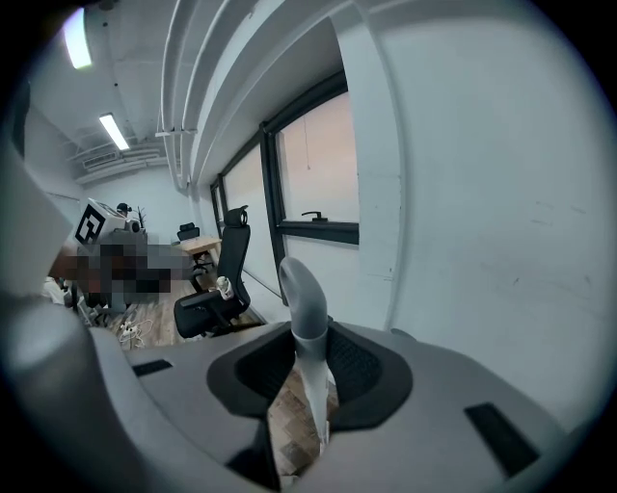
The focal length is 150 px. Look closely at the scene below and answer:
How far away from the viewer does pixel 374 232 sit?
359mm

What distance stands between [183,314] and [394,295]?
132.1cm

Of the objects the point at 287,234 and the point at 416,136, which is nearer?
the point at 416,136

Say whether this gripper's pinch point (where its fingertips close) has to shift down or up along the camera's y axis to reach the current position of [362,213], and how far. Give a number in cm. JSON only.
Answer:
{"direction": "up", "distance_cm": 15.2}

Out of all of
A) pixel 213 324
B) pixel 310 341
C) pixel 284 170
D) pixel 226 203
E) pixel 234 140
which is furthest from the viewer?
pixel 226 203

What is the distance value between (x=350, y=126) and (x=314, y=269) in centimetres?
95.5

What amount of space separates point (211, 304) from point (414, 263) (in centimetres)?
103.2

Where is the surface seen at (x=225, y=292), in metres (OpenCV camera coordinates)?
(-0.686, 0.335, 1.056)

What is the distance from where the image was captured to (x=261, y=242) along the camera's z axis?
1662 millimetres

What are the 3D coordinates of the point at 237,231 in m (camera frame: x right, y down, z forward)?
(-0.579, -0.153, 1.089)

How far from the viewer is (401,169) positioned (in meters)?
0.273

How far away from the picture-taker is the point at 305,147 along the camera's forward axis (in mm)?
842

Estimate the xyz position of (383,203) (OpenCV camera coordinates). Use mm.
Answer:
(176, -114, 322)

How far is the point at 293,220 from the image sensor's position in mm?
1119

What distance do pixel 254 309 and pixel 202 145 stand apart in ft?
7.167

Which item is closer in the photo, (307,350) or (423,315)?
(307,350)

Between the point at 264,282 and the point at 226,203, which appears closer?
the point at 264,282

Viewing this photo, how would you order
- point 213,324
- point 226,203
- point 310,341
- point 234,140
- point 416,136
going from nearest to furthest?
point 310,341 < point 416,136 < point 213,324 < point 234,140 < point 226,203

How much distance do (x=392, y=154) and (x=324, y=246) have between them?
0.743m

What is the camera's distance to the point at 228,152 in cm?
144.0

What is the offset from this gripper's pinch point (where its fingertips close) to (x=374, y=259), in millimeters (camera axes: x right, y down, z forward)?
(183, -29, 273)

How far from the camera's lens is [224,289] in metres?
1.053

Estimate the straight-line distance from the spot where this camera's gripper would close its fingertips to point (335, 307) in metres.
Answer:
1.057

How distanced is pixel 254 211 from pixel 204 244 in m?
0.931

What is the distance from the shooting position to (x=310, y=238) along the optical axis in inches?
39.08

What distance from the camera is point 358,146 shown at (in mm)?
317

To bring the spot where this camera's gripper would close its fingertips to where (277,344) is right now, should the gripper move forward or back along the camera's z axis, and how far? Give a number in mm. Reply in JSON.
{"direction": "back", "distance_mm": 23}
